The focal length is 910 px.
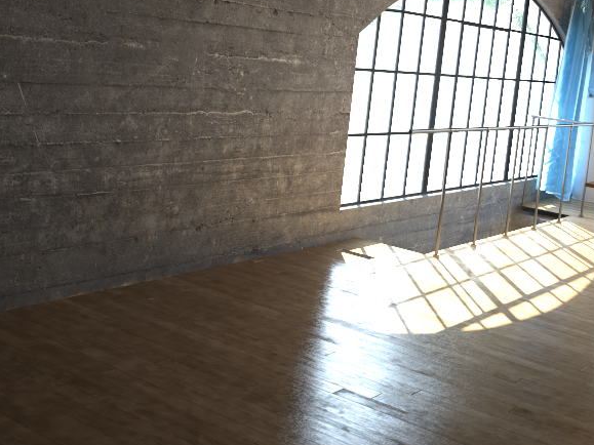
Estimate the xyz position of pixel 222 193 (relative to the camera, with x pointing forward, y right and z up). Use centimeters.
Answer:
(500, -41, 16)

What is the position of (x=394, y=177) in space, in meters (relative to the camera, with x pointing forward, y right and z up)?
(20.87, 2.24, 1.03)

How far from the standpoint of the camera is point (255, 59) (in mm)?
4991

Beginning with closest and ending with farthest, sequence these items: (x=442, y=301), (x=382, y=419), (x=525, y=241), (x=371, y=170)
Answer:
(x=382, y=419) → (x=442, y=301) → (x=525, y=241) → (x=371, y=170)

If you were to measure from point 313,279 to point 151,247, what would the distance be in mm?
941

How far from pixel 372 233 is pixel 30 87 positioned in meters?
3.14

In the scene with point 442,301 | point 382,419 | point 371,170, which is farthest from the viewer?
point 371,170

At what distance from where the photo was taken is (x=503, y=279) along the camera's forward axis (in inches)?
217

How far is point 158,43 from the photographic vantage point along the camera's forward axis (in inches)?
172

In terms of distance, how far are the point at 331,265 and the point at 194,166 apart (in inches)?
44.1

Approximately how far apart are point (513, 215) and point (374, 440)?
18.3 ft

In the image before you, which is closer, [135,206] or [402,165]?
[135,206]

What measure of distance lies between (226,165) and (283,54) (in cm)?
75

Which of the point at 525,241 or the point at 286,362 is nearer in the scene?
the point at 286,362

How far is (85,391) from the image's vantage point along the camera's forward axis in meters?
3.26

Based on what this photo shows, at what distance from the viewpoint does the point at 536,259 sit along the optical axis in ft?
20.2

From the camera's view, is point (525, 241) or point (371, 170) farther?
point (371, 170)

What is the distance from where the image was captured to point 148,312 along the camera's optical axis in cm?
418

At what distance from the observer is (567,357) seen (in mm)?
4202

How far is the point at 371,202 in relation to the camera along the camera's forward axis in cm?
641

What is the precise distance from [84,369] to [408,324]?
1.65 meters

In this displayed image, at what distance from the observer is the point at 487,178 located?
27.0 m

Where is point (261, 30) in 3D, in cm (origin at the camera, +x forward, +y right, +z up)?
(497, -20, 107)
